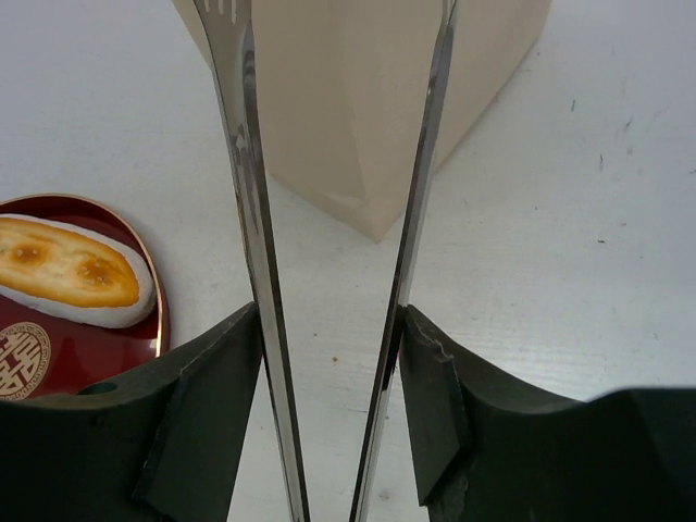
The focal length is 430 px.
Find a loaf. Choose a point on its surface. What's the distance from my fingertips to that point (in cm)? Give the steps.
Where the fingertips would meet: pixel (330, 314), depth: about 14.9 cm
Loaf: pixel (63, 271), depth: about 32.6 cm
Forward = object depth - fingertip depth = 32.6 - 14.9 = 17.7 cm
Right of the fingertips: about -21.4 cm
Down from the fingertips: about -1.3 cm
Total distance = sqrt(forward^2 + right^2 + down^2) = sqrt(17.7^2 + (-21.4)^2 + (-1.3)^2) = 27.8 cm
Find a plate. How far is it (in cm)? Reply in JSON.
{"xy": [51, 353], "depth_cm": 35.3}
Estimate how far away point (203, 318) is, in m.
0.345
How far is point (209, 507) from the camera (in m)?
0.095
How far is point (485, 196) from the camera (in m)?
0.341
